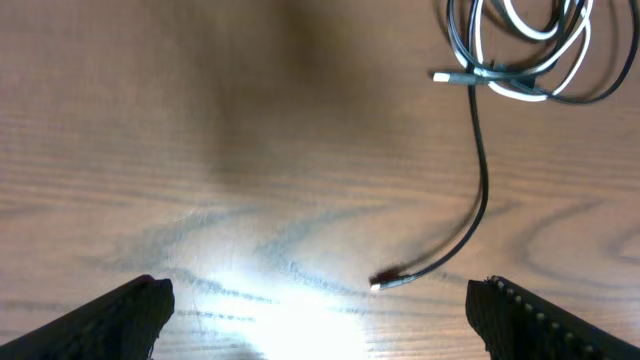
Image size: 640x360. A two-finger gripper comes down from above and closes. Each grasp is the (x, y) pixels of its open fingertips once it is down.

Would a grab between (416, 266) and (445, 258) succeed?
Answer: No

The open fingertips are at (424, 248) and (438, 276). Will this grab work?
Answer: Yes

